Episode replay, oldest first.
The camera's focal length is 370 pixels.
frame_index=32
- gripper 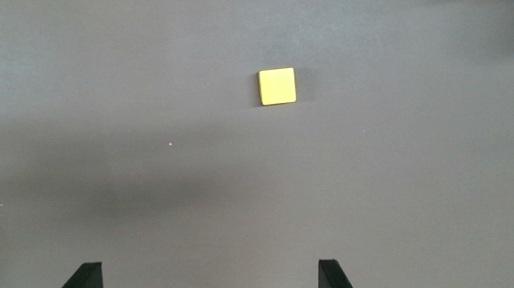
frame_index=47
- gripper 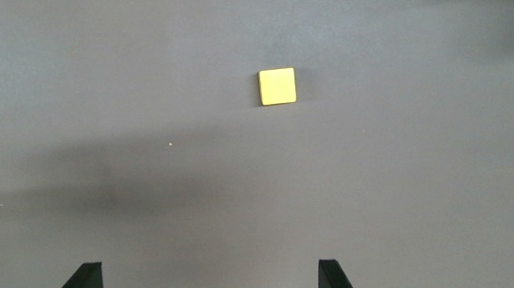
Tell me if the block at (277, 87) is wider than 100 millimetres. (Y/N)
N
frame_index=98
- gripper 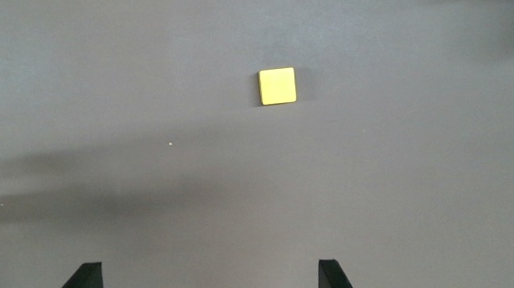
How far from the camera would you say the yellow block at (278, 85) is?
529 millimetres
